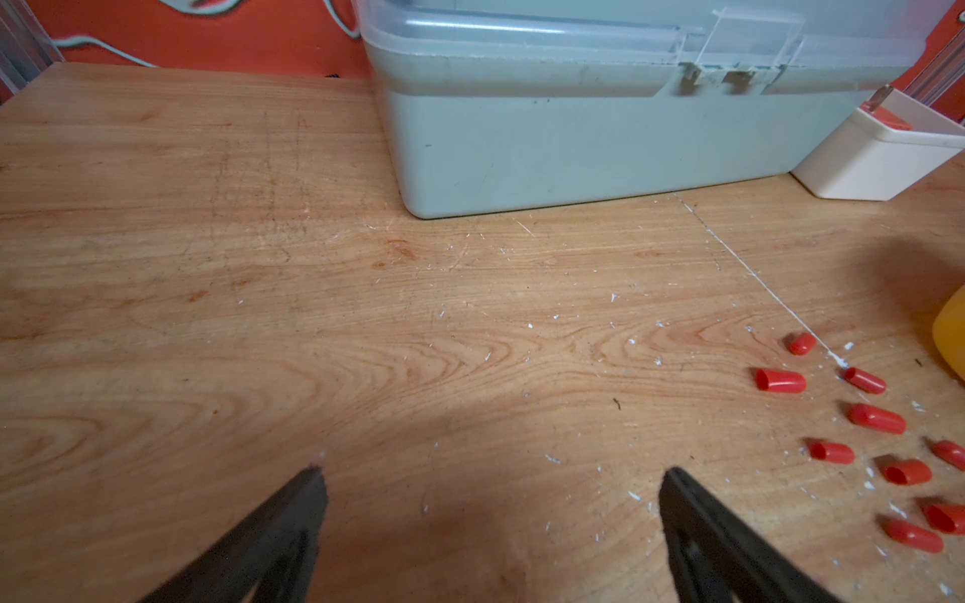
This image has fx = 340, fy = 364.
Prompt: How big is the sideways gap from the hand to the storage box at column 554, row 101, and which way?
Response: right: 3.7 cm

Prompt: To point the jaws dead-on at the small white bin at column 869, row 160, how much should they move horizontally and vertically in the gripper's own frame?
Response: right: 34.4 cm, then up: 4.9 cm

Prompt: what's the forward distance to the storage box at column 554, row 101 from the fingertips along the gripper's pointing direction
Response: ~15.1 cm

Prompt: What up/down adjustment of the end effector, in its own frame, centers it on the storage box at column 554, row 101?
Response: up: 9.1 cm

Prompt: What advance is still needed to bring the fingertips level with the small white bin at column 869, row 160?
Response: ~25.8 cm

